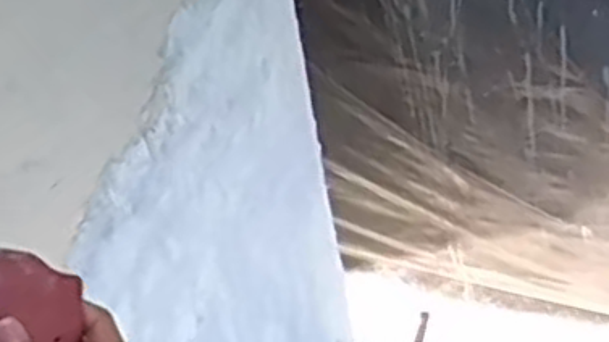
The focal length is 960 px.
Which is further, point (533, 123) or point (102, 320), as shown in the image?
point (533, 123)

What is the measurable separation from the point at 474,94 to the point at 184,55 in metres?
0.511

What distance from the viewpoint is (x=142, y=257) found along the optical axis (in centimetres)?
76.9

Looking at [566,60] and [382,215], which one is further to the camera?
[382,215]

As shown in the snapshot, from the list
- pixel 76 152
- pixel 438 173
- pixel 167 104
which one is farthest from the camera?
pixel 438 173

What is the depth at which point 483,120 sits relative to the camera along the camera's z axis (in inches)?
48.54

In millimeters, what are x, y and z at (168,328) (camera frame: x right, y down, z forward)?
(-110, 129, 822)

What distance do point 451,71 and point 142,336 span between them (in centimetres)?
54.9

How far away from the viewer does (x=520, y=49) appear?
1.103 meters

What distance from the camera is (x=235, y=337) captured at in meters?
0.952

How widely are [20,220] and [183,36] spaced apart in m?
0.231

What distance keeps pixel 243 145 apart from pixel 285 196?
0.475 feet

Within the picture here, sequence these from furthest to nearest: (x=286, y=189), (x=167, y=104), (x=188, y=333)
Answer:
(x=286, y=189) > (x=188, y=333) > (x=167, y=104)

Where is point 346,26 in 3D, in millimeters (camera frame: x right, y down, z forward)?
(51, -176, 1172)

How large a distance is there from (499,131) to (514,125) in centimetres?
2.5

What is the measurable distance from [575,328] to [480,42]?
2.579ft

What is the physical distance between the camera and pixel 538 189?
1329 millimetres

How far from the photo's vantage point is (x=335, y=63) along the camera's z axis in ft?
4.050

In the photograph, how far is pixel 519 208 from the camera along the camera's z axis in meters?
1.384

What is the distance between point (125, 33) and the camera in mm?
708

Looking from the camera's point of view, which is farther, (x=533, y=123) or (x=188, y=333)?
(x=533, y=123)

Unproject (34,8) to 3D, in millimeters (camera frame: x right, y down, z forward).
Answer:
(-163, -100, 609)

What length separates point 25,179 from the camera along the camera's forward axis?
618mm
